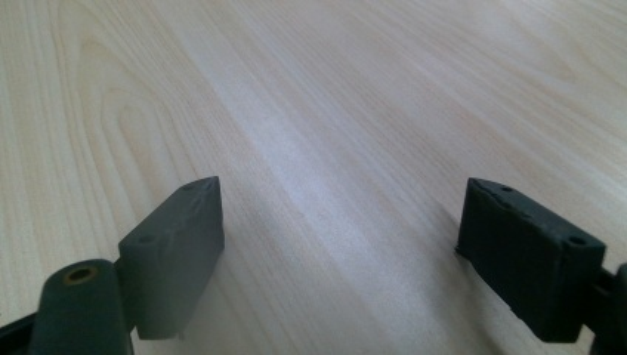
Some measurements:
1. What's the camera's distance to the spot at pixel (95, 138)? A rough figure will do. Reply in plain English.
Somewhere near 12 cm.
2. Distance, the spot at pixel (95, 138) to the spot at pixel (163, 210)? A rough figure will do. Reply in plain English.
8 cm
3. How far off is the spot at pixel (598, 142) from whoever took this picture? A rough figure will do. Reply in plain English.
Roughly 12 cm.
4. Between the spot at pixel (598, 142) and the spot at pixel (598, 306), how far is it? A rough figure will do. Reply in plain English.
approx 10 cm
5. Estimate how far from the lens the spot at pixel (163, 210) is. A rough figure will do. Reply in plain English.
Roughly 7 cm.
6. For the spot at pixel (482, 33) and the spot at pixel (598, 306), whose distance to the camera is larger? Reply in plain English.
It's the spot at pixel (482, 33).
